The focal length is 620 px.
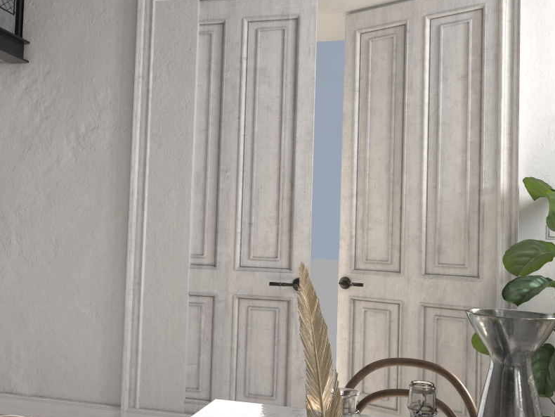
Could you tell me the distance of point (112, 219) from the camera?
163 inches

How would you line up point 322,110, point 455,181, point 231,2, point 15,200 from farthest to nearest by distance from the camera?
point 322,110, point 15,200, point 231,2, point 455,181

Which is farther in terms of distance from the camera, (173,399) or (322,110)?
(322,110)

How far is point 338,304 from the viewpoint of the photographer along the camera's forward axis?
4.16m

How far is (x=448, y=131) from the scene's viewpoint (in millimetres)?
3804

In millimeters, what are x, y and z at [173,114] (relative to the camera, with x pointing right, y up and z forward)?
(-681, 618, 4074)

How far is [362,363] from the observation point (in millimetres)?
4045

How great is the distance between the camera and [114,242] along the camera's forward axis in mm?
4125

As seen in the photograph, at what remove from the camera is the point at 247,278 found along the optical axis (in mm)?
3912

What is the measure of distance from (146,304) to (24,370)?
102 cm

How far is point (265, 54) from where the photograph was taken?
3.99 metres

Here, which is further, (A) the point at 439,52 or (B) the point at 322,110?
(B) the point at 322,110

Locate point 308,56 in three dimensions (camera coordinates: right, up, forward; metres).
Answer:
(0.19, 0.95, 3.90)

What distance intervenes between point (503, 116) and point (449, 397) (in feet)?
5.46

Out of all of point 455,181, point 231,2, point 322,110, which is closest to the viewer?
point 455,181

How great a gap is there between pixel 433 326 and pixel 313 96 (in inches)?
62.2

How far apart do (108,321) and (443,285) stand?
7.09ft

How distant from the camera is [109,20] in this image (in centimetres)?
423

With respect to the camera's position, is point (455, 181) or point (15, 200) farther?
point (15, 200)

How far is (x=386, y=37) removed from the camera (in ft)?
13.4

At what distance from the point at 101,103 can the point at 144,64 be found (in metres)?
0.40

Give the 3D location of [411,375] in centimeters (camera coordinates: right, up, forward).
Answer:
(82, -102, 383)

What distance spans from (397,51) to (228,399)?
2.46 m
